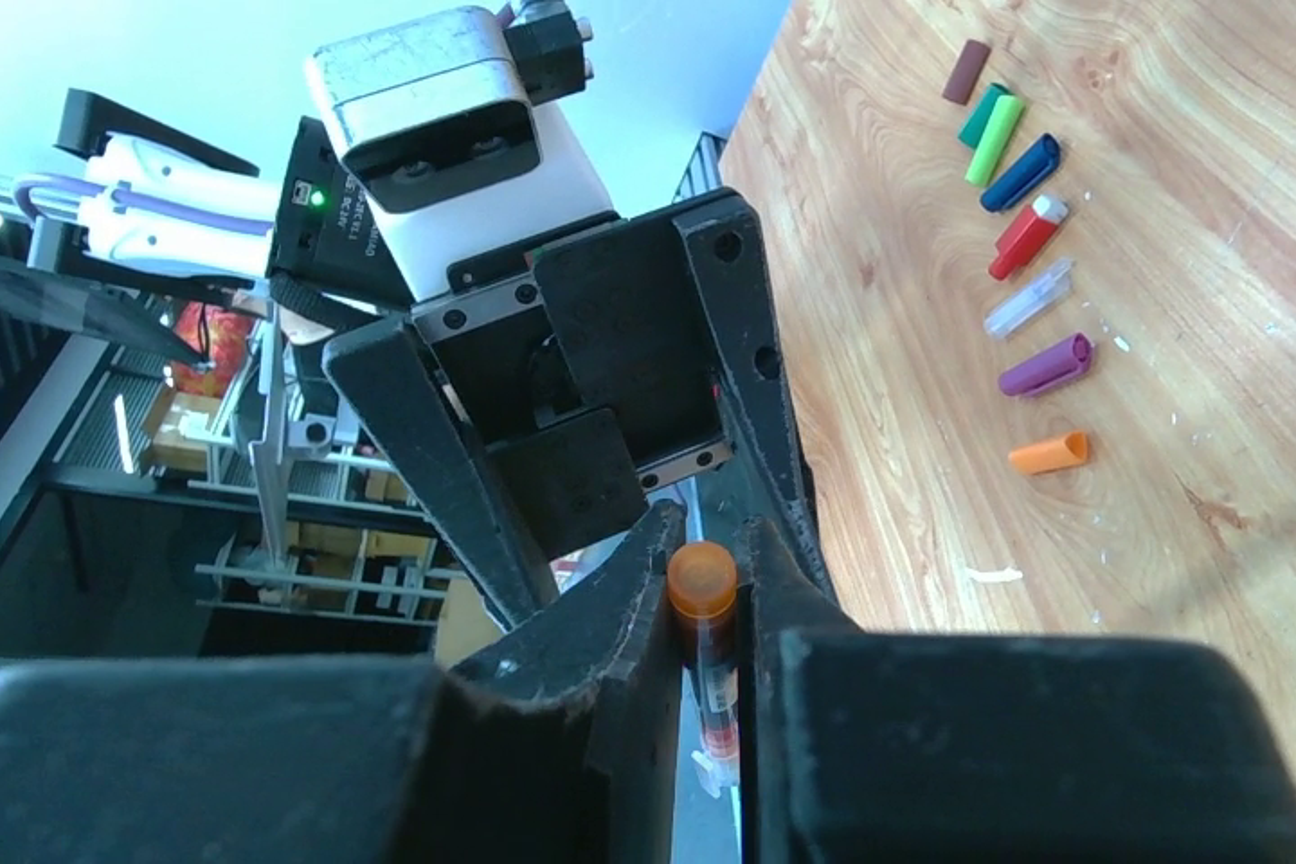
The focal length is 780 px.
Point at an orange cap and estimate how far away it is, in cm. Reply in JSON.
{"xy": [702, 567], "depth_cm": 11.0}
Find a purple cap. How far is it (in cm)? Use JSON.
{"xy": [1057, 364], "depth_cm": 30.1}
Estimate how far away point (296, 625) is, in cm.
481.9
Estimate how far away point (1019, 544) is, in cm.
31.3
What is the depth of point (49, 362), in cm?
406.3
